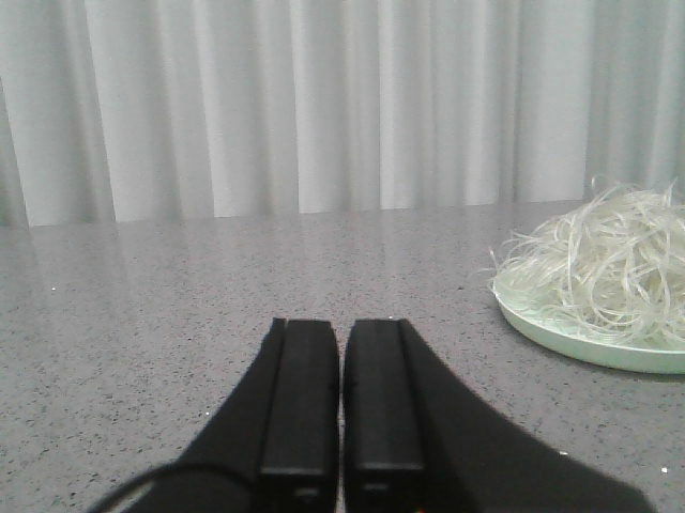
Of the vermicelli seen at 606,262 and the spot at pixel 442,308, the one in front from the camera's view is the vermicelli seen at 606,262.
The camera sees the spot at pixel 252,202 at a depth of 81.9 cm.
The distance between the camera and the spot at pixel 415,154 comes out to 79.5 cm.
